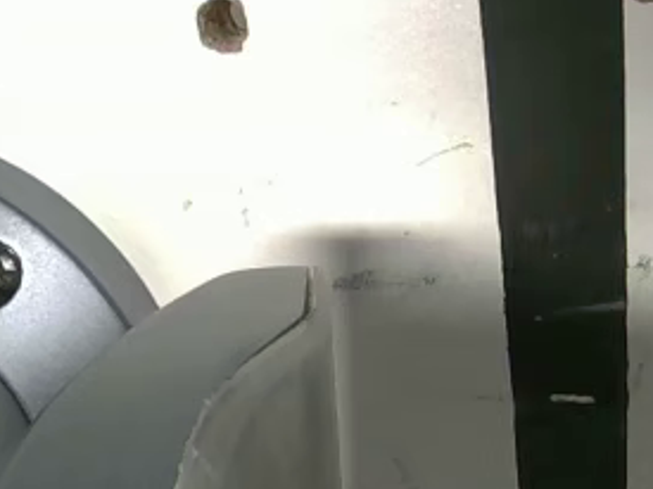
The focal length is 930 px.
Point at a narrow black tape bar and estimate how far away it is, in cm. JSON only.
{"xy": [563, 269], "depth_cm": 15.4}
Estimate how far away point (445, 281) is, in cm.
16.0
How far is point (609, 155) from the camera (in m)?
0.14
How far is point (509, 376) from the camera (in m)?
0.17
